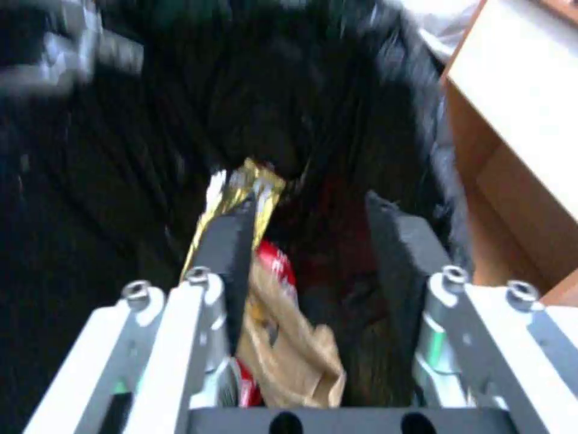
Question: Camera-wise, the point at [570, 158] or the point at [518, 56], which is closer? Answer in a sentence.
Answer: I'd say the point at [570, 158].

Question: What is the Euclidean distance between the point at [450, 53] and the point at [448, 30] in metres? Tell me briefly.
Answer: Approximately 0.037 meters.

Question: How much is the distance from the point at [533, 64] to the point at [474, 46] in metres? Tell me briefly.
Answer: About 0.121 meters apart.

